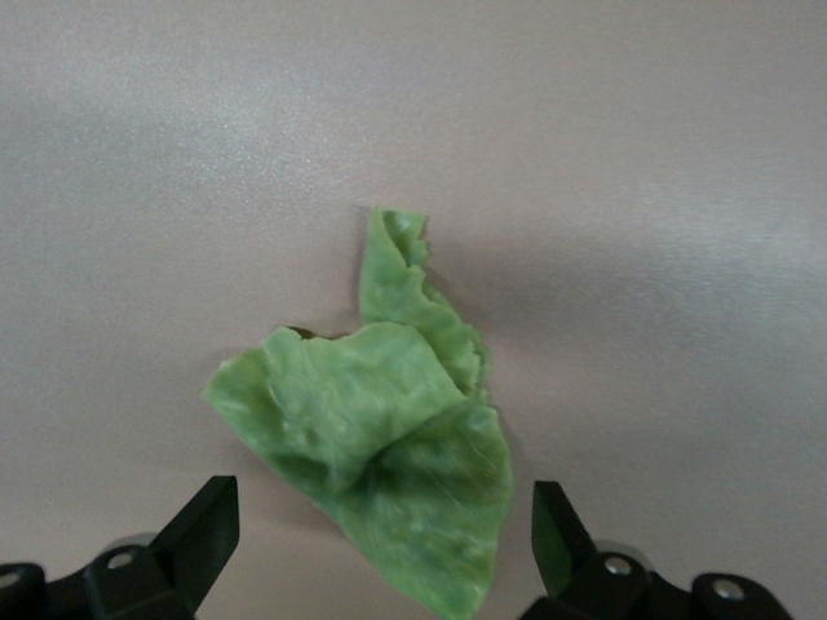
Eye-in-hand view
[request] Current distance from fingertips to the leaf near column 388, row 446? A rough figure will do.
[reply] 2 centimetres.
